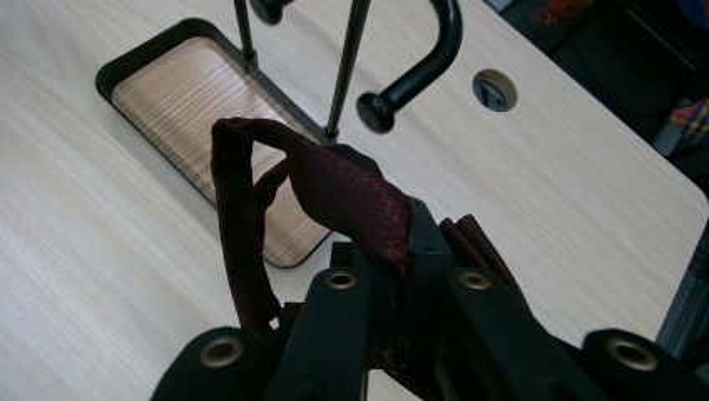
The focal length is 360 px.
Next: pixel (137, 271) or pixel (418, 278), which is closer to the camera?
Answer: I'd say pixel (418, 278).
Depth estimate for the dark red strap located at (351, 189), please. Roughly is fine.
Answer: About 4 inches from the camera.
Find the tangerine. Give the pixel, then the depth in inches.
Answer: I can't see the tangerine here.
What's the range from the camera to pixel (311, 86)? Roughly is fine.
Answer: Around 13 inches.
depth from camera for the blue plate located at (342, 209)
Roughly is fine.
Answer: No blue plate in view, so I can't say.
